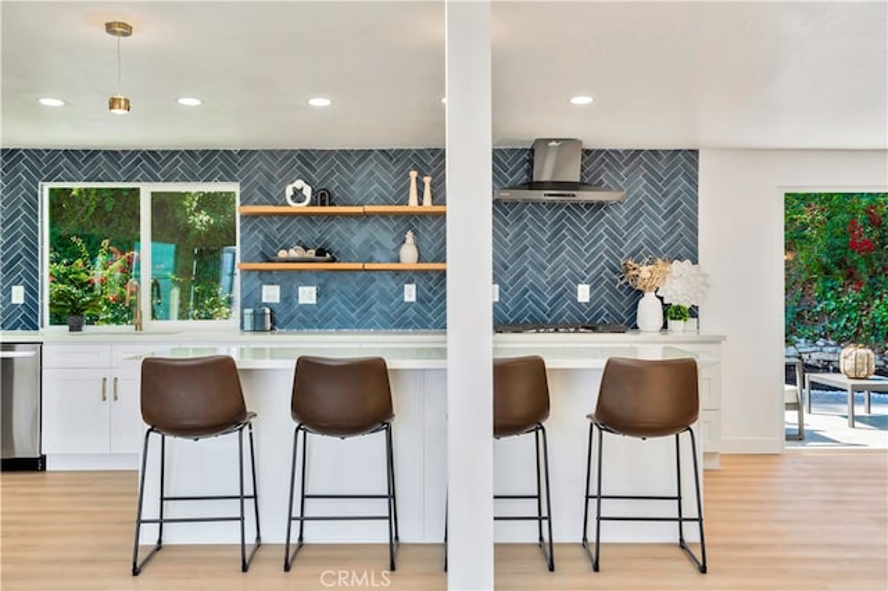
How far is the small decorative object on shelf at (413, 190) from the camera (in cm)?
500.4
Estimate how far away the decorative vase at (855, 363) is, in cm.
500.8
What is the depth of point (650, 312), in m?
4.898
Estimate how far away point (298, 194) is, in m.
5.035
